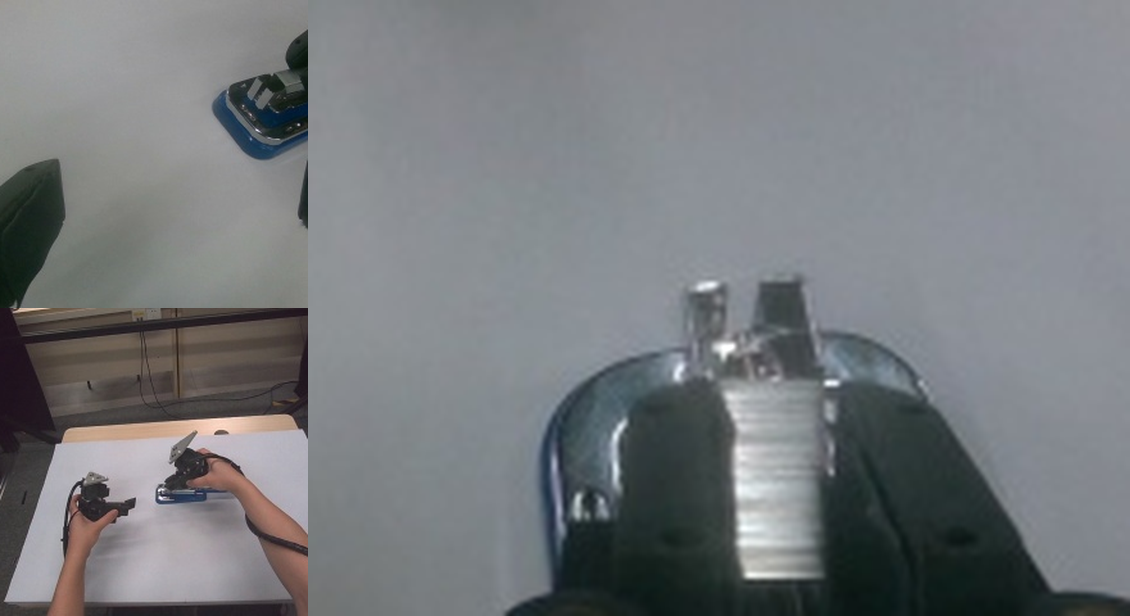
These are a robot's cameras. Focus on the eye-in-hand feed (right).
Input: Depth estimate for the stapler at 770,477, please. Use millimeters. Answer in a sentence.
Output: The depth of the stapler at 770,477 is 92 millimeters.
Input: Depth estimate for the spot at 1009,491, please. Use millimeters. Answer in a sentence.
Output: The depth of the spot at 1009,491 is 152 millimeters.
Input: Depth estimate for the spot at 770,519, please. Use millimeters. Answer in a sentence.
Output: The depth of the spot at 770,519 is 91 millimeters.
